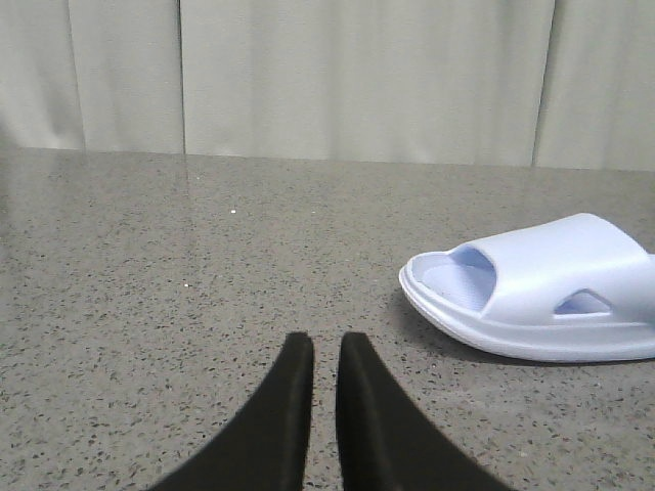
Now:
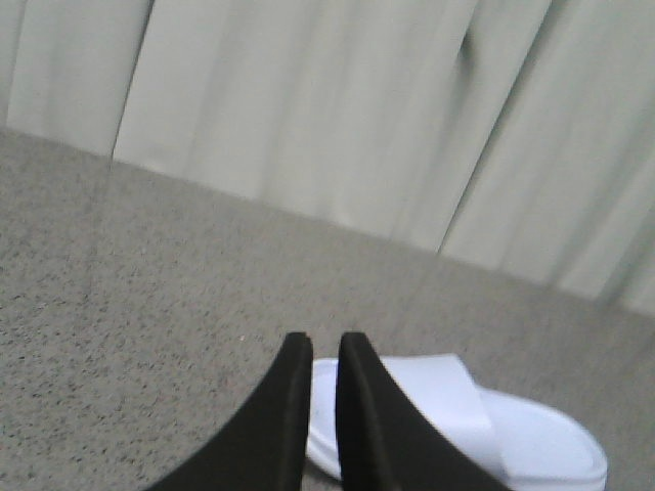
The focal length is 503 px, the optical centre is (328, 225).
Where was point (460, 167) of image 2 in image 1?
[532, 65]
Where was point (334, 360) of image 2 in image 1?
[447, 252]
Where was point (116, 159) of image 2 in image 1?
[188, 153]
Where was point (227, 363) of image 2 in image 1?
[338, 280]
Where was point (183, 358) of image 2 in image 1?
[293, 282]
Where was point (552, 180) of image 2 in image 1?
[640, 51]
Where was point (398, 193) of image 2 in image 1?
[472, 113]
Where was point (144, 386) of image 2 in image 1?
[261, 307]
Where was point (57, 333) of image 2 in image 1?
[169, 281]
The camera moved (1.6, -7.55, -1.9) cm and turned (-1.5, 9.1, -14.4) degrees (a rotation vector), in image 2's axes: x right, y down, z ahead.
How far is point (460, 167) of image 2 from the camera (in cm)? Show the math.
Same point in image 1: (532, 65)
Lens distortion: small
With the camera's turn undone = (532, 65) rotated by (1.5, -9.1, 14.4) degrees = (478, 103)
Parallax in y = 103 − 167 = -64 px
Pixels from centre = 103 − 225 = -122 px
Depth = (focal length × move down − pixels from centre × move ahead) ÷ parallax = (503 × (-7.55) − (-122) × (-1.9)) ÷ (-64) = (-3797.65 − 231.8) ÷ (-64) = -4029.45 ÷ (-64) = 63.0 cm
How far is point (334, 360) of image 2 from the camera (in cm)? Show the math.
Same point in image 1: (447, 252)
Lens distortion: small
With the camera's turn undone = (447, 252) rotated by (1.5, -9.1, 14.4) degrees = (357, 257)
Parallax in y = 257 − 360 = -103 px
Pixels from centre = 257 − 225 = 32 px
Depth = (focal length × move down − pixels from centre × move ahead) ÷ parallax = (503 × (-7.55) − 32 × (-1.9)) ÷ (-103) = (-3797.65 − (-60.8)) ÷ (-103) = -3736.85 ÷ (-103) = 36.3 cm
